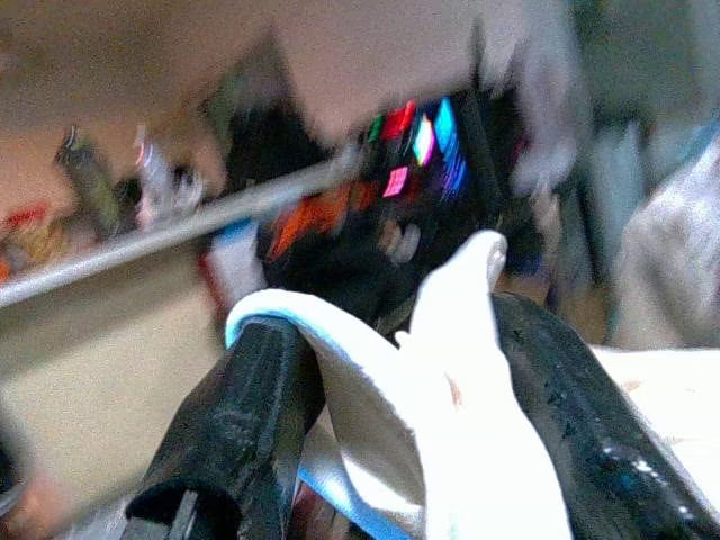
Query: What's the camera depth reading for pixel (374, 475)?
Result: 7.6 cm
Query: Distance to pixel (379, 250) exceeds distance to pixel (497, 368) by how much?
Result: 82.6 cm
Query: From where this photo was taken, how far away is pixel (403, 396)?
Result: 6.4 cm
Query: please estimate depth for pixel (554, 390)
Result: 6.1 cm
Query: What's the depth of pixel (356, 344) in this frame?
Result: 7.0 cm
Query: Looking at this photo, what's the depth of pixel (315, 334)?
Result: 7.5 cm
